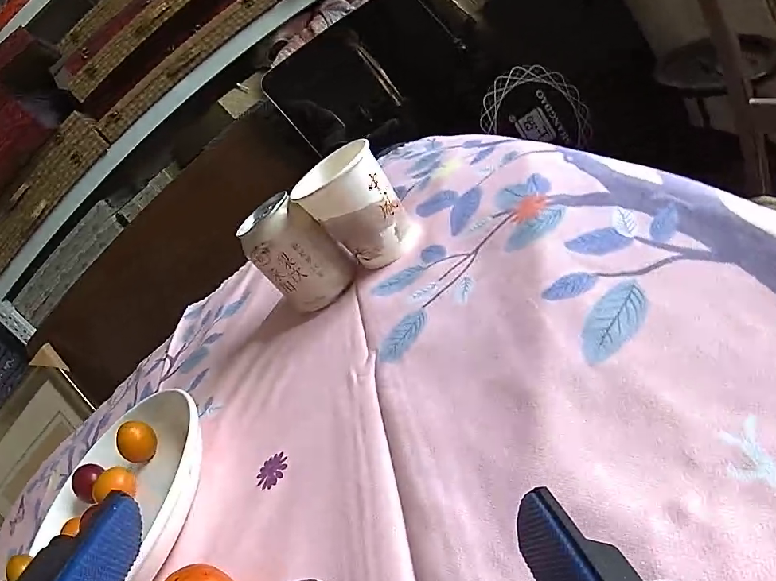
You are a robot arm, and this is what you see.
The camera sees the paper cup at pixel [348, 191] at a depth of thirty-three centimetres.
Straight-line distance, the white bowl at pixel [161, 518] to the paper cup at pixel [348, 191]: twenty-five centimetres.
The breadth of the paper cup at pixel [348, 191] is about six centimetres.
